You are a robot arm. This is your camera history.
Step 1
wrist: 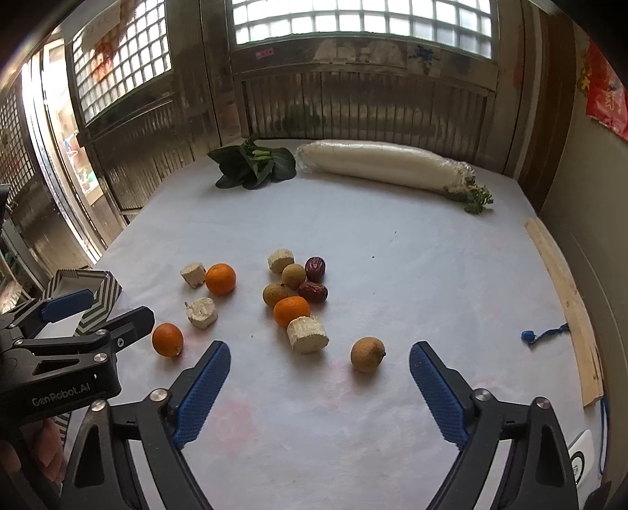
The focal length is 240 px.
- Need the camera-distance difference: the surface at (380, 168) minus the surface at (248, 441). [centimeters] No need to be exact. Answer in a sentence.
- In this image, the surface at (380, 168) is behind the surface at (248, 441) by roughly 20 centimetres.
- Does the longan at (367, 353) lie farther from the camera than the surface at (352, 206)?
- nope
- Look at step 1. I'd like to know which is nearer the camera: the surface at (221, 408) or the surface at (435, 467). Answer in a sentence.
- Of the surface at (221, 408) and the surface at (435, 467), the shallower in depth is the surface at (435, 467).
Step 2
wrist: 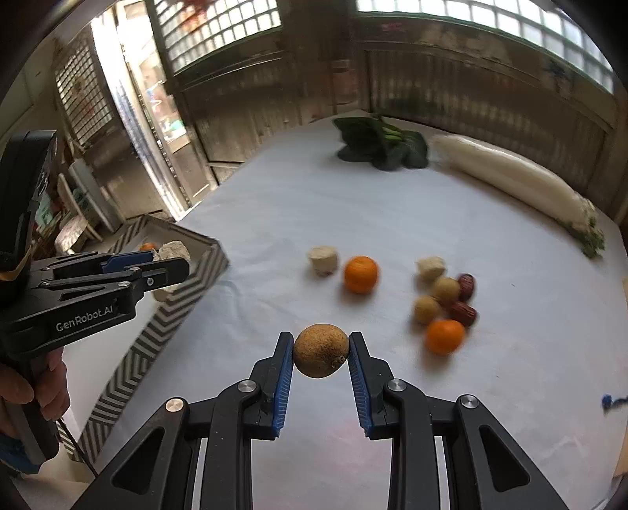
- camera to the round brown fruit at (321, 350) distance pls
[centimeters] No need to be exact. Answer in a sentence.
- The camera is separated from the round brown fruit at (321, 350) by 11 centimetres.
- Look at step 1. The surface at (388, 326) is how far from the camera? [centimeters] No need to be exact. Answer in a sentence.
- The surface at (388, 326) sits 21 centimetres from the camera.
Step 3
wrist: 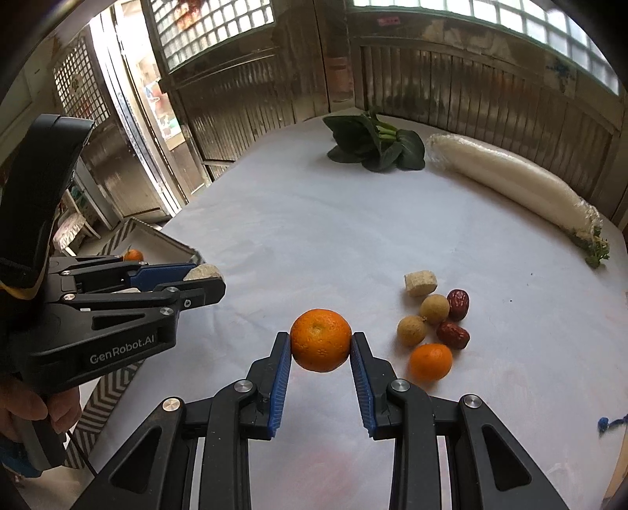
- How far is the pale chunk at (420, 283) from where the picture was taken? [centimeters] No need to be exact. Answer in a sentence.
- The pale chunk at (420, 283) has a depth from the camera of 18 centimetres.
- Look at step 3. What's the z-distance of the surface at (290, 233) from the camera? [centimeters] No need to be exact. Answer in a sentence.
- The scene depth at the surface at (290, 233) is 27 centimetres.
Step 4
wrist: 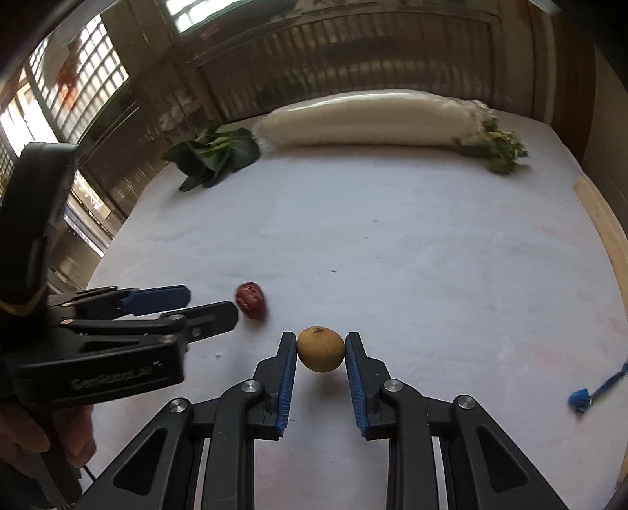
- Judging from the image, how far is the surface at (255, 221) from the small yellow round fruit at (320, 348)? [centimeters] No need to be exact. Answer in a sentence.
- A string stretched from the surface at (255, 221) to the small yellow round fruit at (320, 348) would measure 16 centimetres.
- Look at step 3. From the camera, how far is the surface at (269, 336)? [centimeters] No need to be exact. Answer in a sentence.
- The camera is separated from the surface at (269, 336) by 20 centimetres.
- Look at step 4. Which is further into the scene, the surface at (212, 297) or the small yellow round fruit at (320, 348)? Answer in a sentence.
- From the camera's viewpoint, the farther of the surface at (212, 297) and the small yellow round fruit at (320, 348) is the surface at (212, 297).
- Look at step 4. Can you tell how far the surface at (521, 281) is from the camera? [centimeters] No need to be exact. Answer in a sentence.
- The scene depth at the surface at (521, 281) is 13 centimetres.
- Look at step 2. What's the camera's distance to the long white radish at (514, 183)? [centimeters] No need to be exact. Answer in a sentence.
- From the lens, the long white radish at (514, 183) is about 25 centimetres away.
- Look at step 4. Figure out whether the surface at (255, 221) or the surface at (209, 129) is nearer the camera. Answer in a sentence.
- Between the surface at (209, 129) and the surface at (255, 221), the one more in the foreground is the surface at (255, 221).
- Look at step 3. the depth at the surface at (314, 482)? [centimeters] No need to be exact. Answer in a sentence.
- The distance from the camera to the surface at (314, 482) is 13 centimetres.
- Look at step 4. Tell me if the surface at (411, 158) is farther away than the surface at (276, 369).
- yep
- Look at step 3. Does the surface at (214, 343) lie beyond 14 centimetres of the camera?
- yep
